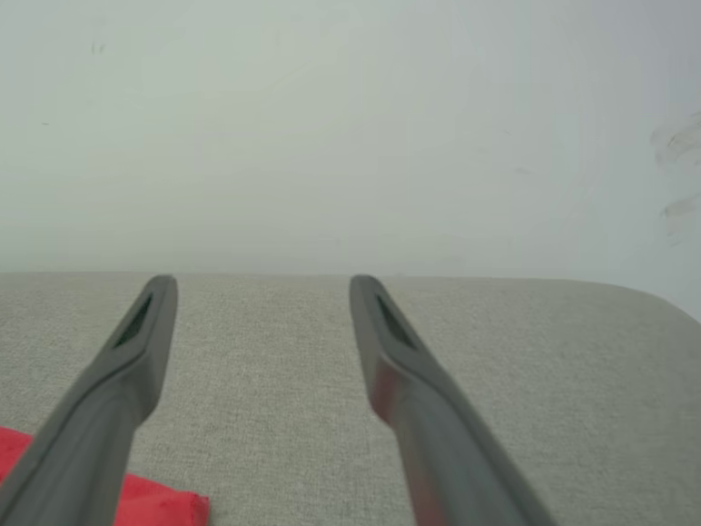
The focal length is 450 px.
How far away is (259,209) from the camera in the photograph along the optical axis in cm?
63.5

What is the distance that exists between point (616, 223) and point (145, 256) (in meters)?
0.675

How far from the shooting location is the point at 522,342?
1.336 feet

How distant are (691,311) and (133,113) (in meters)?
0.851

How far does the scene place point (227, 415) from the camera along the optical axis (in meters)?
0.302

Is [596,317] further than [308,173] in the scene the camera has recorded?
No

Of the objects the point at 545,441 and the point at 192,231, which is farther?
the point at 192,231

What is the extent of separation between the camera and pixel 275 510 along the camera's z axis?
0.811 feet

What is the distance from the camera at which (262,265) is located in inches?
26.62

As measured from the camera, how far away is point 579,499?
0.278 m

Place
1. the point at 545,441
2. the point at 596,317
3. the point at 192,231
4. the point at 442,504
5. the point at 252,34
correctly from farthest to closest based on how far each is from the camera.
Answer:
1. the point at 192,231
2. the point at 252,34
3. the point at 596,317
4. the point at 545,441
5. the point at 442,504

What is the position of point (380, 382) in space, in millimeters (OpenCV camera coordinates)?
(5, 23, 88)

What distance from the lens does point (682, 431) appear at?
0.335 m

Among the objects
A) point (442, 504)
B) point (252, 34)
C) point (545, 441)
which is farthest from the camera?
point (252, 34)

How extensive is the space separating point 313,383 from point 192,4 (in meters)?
0.472

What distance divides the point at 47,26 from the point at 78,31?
44mm

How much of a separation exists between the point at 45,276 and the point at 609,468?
1.918 ft

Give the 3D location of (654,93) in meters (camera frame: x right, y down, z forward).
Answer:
(0.355, -0.201, 0.594)

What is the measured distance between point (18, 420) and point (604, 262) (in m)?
0.729

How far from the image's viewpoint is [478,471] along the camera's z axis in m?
0.069

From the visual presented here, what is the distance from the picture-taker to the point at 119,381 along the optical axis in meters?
0.071

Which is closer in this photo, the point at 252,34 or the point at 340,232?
the point at 252,34

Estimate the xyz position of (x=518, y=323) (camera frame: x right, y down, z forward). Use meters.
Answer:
(0.146, 0.054, 0.434)
